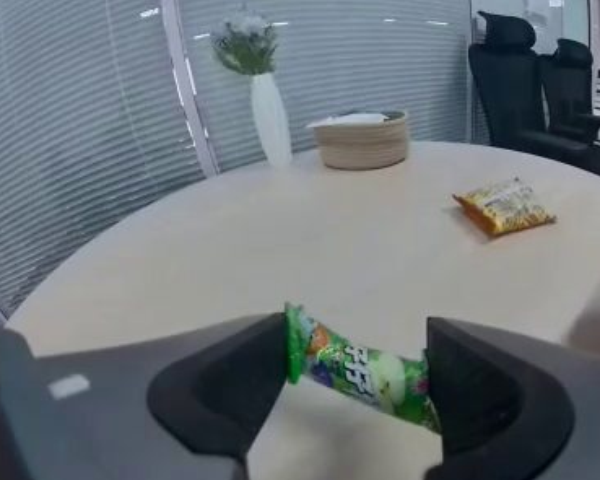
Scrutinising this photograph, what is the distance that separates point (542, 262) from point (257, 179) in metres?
0.511

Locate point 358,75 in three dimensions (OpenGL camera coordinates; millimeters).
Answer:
(170, 526, -664)

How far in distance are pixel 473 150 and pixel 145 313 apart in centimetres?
60.7

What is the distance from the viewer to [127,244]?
40.9 cm

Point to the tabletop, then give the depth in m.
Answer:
(322, 228), 0.306 m

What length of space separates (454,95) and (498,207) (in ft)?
3.034

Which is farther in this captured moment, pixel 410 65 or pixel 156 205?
pixel 410 65

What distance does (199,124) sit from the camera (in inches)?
24.79

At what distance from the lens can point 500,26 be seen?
541 mm

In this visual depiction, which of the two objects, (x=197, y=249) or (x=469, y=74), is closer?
(x=197, y=249)

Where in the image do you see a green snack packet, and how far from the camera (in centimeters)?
(376, 381), 8.1 centimeters

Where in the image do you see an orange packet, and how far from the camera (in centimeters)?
(504, 209), 19.7 centimeters

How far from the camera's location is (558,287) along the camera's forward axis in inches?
5.25

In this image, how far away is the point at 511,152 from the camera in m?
0.363

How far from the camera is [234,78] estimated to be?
59.9cm

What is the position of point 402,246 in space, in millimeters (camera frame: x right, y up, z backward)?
(104, -9, -239)

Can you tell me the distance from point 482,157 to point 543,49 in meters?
1.500

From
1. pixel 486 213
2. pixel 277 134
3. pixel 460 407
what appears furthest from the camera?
pixel 277 134

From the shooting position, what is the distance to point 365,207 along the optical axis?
1.065 ft

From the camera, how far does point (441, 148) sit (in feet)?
1.501
